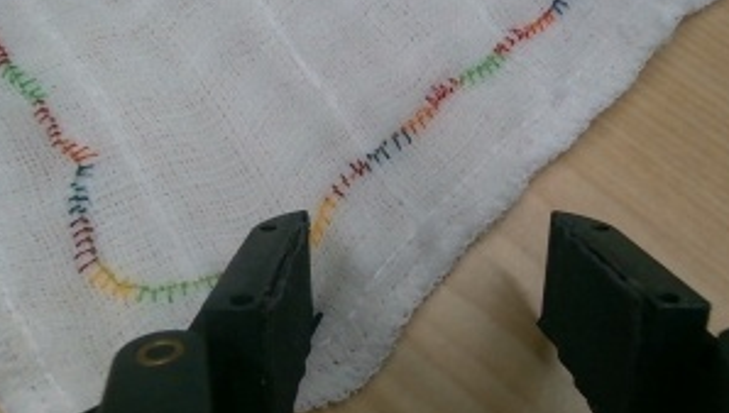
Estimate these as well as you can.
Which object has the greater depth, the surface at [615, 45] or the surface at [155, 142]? surface at [615, 45]
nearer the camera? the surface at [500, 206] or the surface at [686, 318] surface at [686, 318]
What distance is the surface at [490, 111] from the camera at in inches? 4.9
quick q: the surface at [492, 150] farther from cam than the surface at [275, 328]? Yes.
